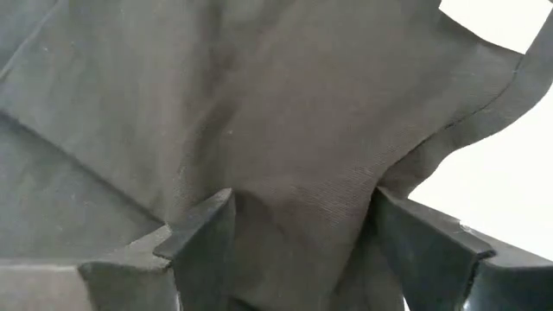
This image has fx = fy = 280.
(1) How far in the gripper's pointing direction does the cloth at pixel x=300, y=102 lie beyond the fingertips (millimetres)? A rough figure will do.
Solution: 32 mm
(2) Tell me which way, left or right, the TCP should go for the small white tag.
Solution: right
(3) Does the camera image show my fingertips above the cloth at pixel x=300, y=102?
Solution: no
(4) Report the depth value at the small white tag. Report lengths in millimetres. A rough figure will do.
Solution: 128 mm
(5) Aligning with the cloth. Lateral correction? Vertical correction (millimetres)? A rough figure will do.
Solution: 1 mm left, then 36 mm up
